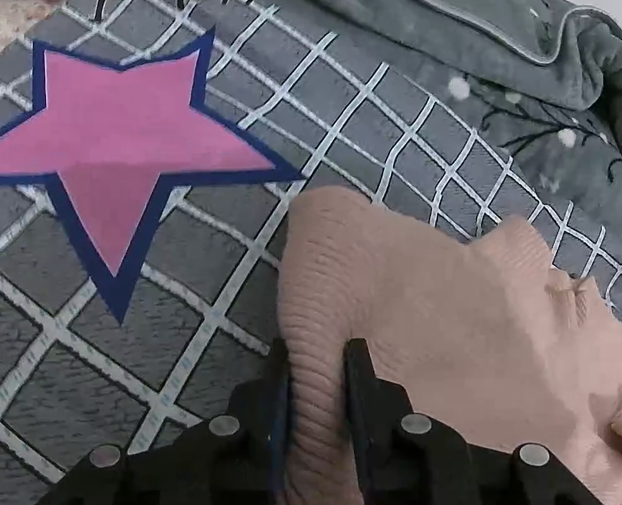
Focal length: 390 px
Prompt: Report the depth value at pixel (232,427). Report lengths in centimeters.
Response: Approximately 8 centimeters.

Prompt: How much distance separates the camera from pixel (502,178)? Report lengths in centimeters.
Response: Approximately 28 centimeters.

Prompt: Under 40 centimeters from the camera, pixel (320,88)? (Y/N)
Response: Y.

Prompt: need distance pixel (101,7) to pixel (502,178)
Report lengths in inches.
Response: Approximately 13 inches.

